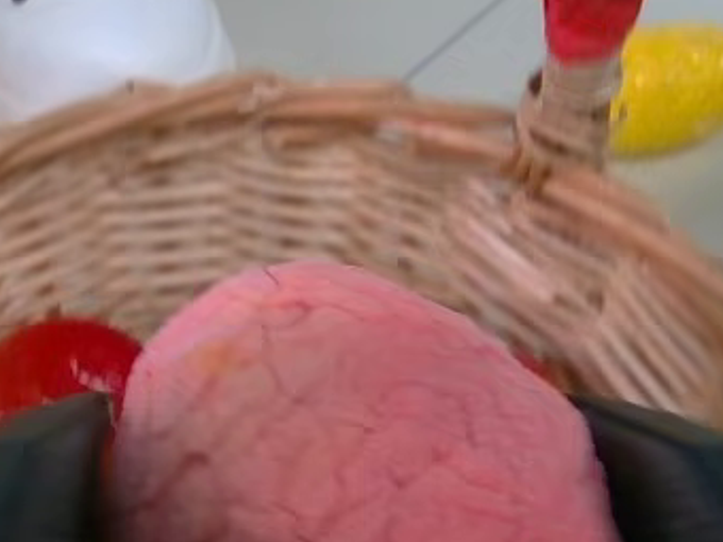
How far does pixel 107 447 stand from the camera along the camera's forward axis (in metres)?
0.087

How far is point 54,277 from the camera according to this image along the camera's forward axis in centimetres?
20.7

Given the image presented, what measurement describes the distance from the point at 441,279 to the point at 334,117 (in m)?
0.047

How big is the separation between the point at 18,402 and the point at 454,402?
0.453 feet

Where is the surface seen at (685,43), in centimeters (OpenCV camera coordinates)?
(11.4, -8.0, 32.4)

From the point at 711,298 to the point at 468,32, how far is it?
26.8 centimetres

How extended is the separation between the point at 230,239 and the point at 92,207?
37 mm

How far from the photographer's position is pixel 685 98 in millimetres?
319

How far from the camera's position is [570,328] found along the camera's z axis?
18.6 centimetres

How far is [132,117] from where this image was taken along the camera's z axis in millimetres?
187

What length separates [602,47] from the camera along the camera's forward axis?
15.5cm

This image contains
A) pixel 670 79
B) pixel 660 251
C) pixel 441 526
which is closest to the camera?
pixel 441 526

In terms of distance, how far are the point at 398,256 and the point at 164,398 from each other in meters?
0.132

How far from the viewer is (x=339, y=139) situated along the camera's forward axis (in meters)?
0.197

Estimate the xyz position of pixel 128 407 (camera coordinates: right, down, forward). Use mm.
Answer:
(-25, 15, 88)

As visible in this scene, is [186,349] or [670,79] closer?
[186,349]

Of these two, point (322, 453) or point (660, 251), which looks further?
point (660, 251)

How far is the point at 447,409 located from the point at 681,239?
0.318ft

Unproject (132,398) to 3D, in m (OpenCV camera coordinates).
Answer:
(-0.025, 0.014, 0.089)

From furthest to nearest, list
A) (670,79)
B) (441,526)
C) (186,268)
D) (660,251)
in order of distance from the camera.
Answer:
(670,79), (186,268), (660,251), (441,526)

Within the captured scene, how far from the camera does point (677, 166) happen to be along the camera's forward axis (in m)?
0.326

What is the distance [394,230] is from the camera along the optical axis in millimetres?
208

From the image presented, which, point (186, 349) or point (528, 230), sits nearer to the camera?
point (186, 349)
